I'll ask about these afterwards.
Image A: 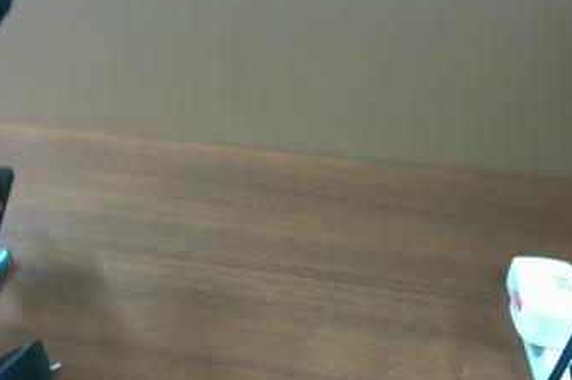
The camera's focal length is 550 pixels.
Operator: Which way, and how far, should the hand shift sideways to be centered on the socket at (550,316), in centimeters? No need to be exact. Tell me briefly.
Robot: Around 14cm right.
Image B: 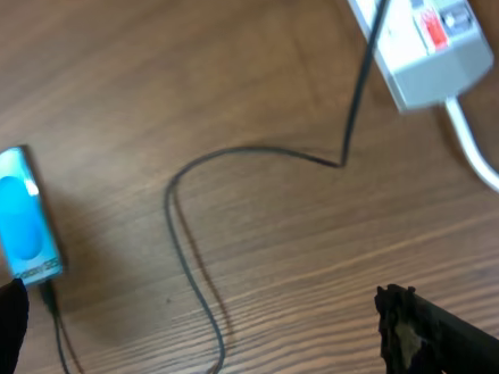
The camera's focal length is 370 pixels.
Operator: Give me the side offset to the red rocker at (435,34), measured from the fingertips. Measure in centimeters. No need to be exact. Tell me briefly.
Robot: Close to 16cm right.
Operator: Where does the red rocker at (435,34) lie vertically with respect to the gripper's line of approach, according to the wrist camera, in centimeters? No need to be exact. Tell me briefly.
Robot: 5cm up.
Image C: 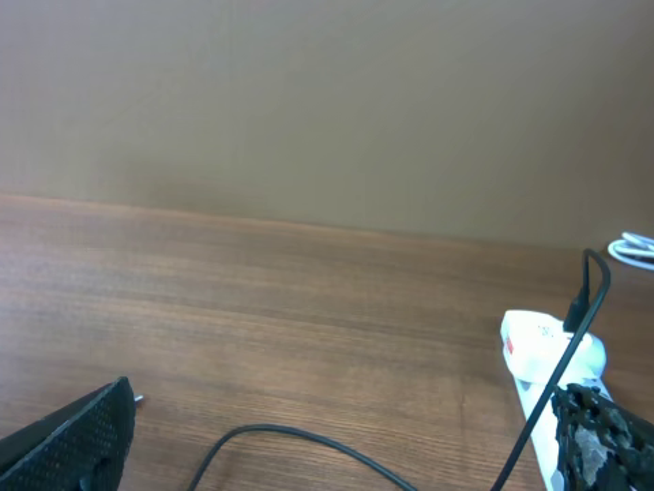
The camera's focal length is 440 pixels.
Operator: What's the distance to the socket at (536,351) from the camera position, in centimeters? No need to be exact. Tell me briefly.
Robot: Roughly 33cm.
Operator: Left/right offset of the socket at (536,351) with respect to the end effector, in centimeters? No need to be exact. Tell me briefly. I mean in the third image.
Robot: I'd say 14cm right.
